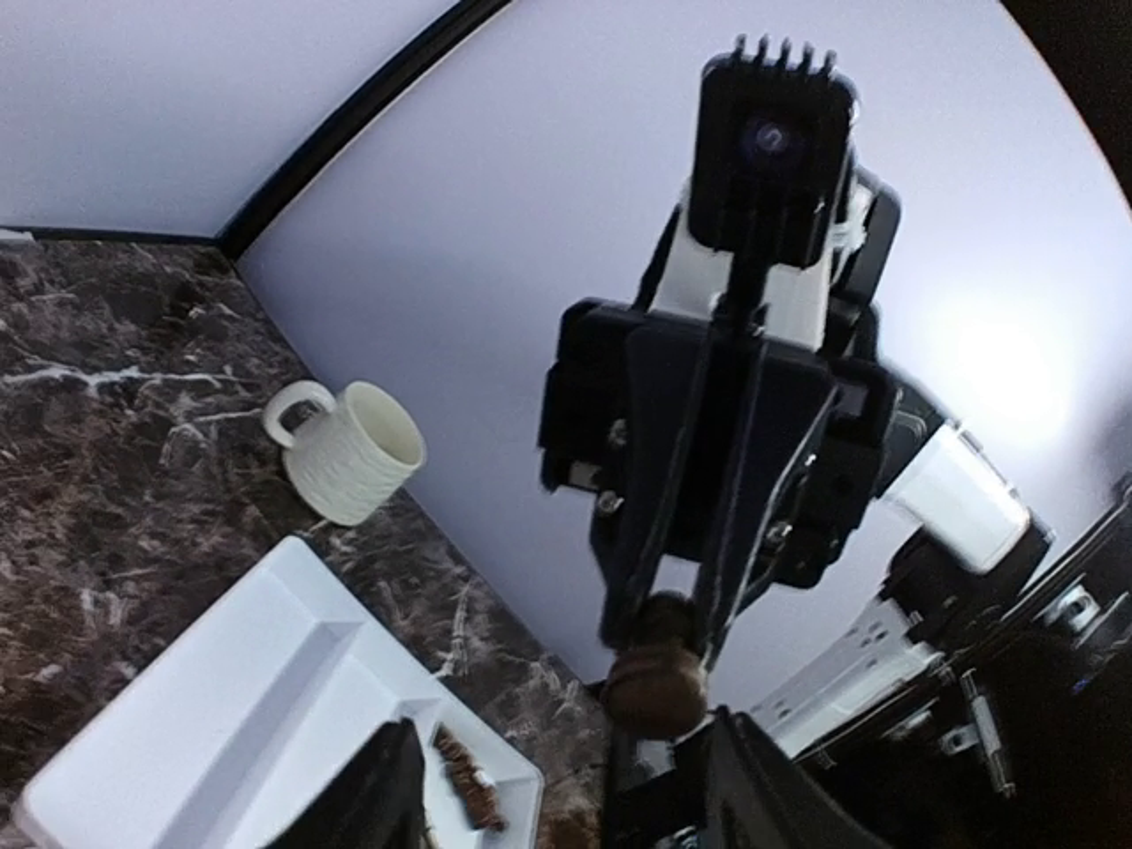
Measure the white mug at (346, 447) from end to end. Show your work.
Physical span: about 12.1 cm
Endpoints: (286, 387), (391, 492)
Span in pixels = sqrt((391 - 286)^2 + (492 - 387)^2) = 148 px
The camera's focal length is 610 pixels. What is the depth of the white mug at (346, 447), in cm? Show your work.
Depth = focal length * physical span / span in pixels = 610 * 12.1 / 148 = 49.9 cm
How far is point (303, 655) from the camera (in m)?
0.362
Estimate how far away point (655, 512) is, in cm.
11.0
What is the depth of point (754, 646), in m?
0.700
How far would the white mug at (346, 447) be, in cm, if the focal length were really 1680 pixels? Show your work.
Depth = focal length * physical span / span in pixels = 1680 * 12.1 / 148 = 137.4 cm
